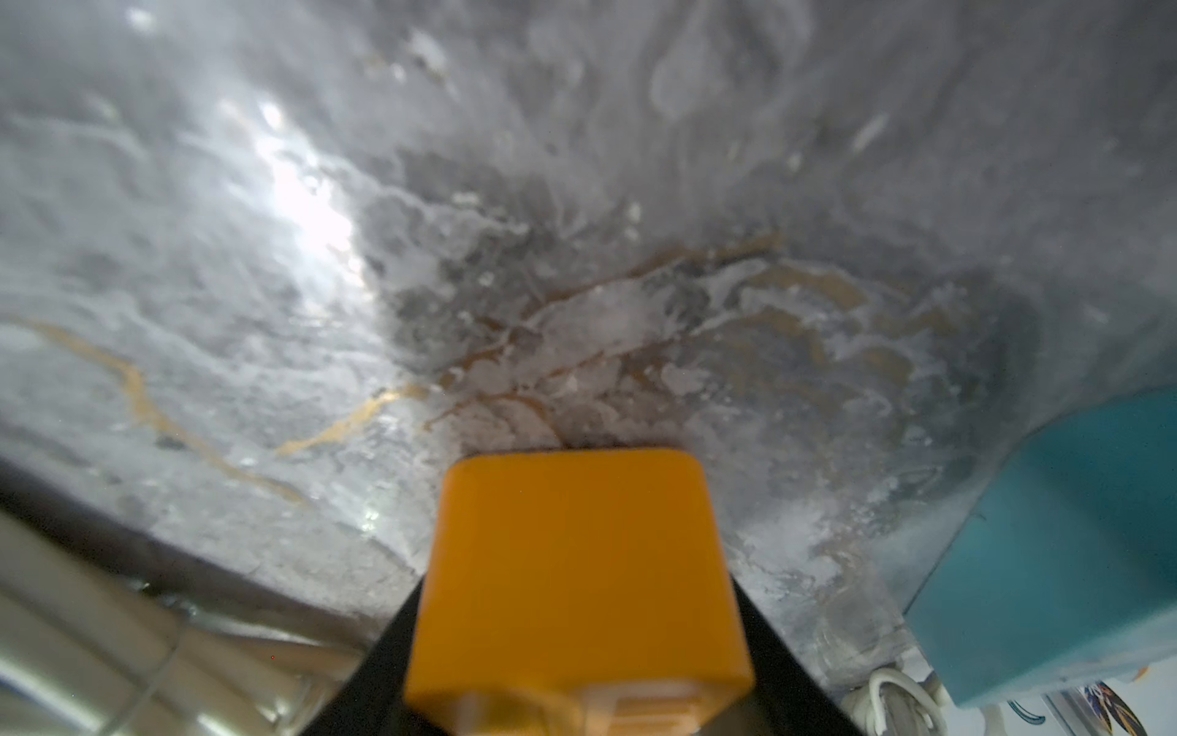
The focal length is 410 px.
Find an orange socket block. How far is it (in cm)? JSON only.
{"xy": [578, 619], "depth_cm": 5.8}
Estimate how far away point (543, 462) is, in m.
0.070
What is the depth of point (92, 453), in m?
0.062
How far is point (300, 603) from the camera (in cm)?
10.6
